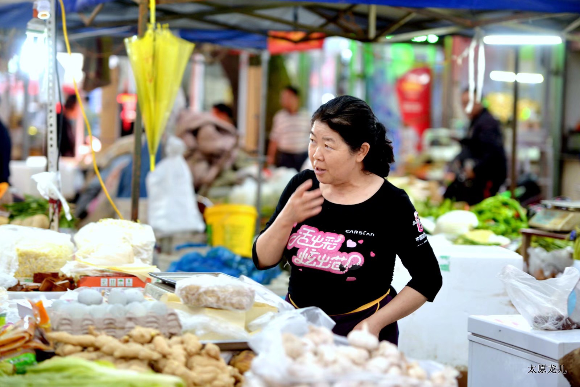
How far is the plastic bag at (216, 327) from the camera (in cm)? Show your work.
Edges: (177, 315), (248, 336)
True size ≈ 26.7 cm
Apparent size = √((248 − 177)² + (336 − 315)²) = 74 px
Focal length ≈ 680 px
Distance from the camera = focal length × true size / apparent size = 680 × 26.7 / 74 = 245.4 cm
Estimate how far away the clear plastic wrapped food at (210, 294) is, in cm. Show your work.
Edges: (174, 289), (254, 295)
True size ≈ 29.6 cm
Apparent size = √((254 − 174)² + (295 − 289)²) = 80 px
Distance from the camera = focal length × true size / apparent size = 680 × 29.6 / 80 = 251.6 cm
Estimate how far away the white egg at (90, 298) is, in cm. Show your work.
Edges: (77, 297), (102, 297)
True size ≈ 9.0 cm
Apparent size = 102 − 77 = 25 px
Distance from the camera = focal length × true size / apparent size = 680 × 9.0 / 25 = 244.8 cm
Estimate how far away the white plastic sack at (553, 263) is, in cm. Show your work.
Edges: (528, 262), (573, 262)
True size ≈ 34.1 cm
Apparent size = 573 − 528 = 45 px
Distance from the camera = focal length × true size / apparent size = 680 × 34.1 / 45 = 515.3 cm
